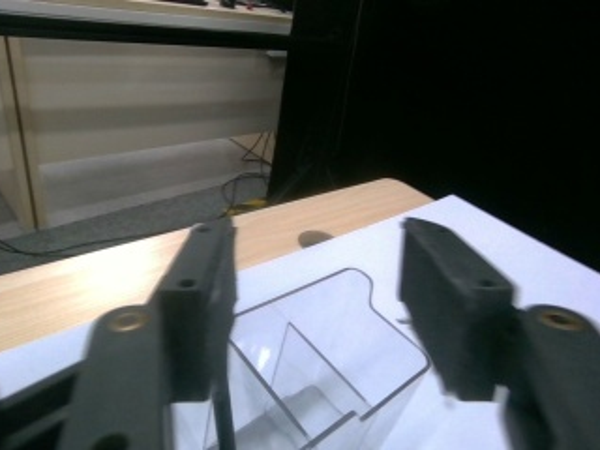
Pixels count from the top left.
camera to point column 81, row 111 distance pls
Report lengths in mm. Answer: 1260
Any idea how far point column 70, row 272 is from the box at pixel column 332, row 345? Report lengths in mm. Answer: 238
What is the depth value of the box at pixel column 332, row 345? Report lengths in mm. Answer: 239
Give me the depth of point column 70, row 272. Report lengths in mm. Answer: 337
